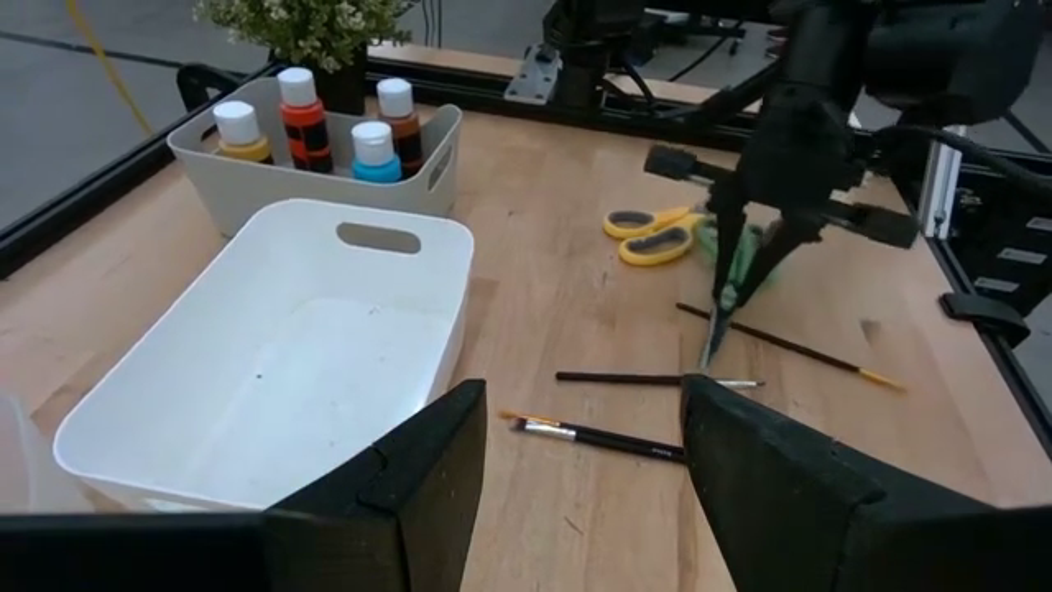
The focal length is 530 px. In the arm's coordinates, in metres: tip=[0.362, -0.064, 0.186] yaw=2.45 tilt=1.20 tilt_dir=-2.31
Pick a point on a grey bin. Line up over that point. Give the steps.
Grey bin: at (239, 186)
Going straight down, the gripper lands: below the image
Offset right in the image ≈ -0.209 m
Offset up in the image ≈ 0.275 m
Image right, in the arm's axes = (cos(yaw), sin(yaw)) = (cos(2.45), sin(2.45)) = (-0.770, 0.638)
Image up, in the arm's axes = (-sin(yaw), cos(yaw)) = (-0.638, -0.770)
Move = offset right · image right + offset up · image up = -0.209 · (-0.770, 0.638) + 0.275 · (-0.638, -0.770) = (-0.015, -0.345) m
Target = tip + move = (0.362, -0.064) + (-0.015, -0.345) = (0.347, -0.409) m
Length of the move = √((-0.015)² + (-0.345)²) = 0.345 m
Lined up before moving (within 0.02 m)? 0.345 ≥ 0.02, so no
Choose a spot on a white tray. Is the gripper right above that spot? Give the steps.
White tray: at (298, 352)
Going straight down, the gripper lands: below the image
Offset right in the image ≈ -0.143 m
Offset up in the image ≈ 0.171 m
Image right, in the arm's axes = (cos(yaw), sin(yaw)) = (cos(2.45), sin(2.45)) = (-0.770, 0.638)
Image up, in the arm's axes = (-sin(yaw), cos(yaw)) = (-0.638, -0.770)
Move = offset right · image right + offset up · image up = -0.143 · (-0.770, 0.638) + 0.171 · (-0.638, -0.770) = (0.001, -0.223) m
Target = tip + move = (0.362, -0.064) + (0.001, -0.223) = (0.363, -0.287) m
Length of the move = √(0.001² + (-0.223)²) = 0.223 m
Lined up (within 0.02 m)? 0.223 ≥ 0.02, so no
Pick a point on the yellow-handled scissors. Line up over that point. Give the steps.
Yellow-handled scissors: at (655, 232)
Going straight down, the gripper lands: below the image
Offset right in the image ≈ 0.119 m
Offset up in the image ≈ 0.324 m
Image right, in the arm's axes = (cos(yaw), sin(yaw)) = (cos(2.45), sin(2.45)) = (-0.770, 0.638)
Image up, in the arm's axes = (-sin(yaw), cos(yaw)) = (-0.638, -0.770)
Move = offset right · image right + offset up · image up = 0.119 · (-0.770, 0.638) + 0.324 · (-0.638, -0.770) = (-0.298, -0.174) m
Target = tip + move = (0.362, -0.064) + (-0.298, -0.174) = (0.064, -0.238) m
Length of the move = √((-0.298)² + (-0.174)²) = 0.345 m
Lined up before moving (within 0.02 m)? 0.345 ≥ 0.02, so no
